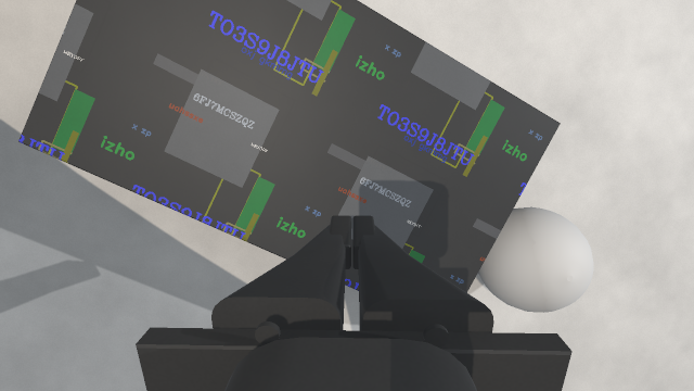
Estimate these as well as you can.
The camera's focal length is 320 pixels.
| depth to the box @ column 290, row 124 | 0.166 meters |
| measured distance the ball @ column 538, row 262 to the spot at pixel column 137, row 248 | 0.249 meters |
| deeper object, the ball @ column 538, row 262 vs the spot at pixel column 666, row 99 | the spot at pixel column 666, row 99 |
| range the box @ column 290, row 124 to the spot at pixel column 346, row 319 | 0.150 meters |
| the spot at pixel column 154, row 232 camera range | 0.215 meters |
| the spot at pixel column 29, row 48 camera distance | 0.192 meters |
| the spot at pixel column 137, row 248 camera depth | 0.215 meters |
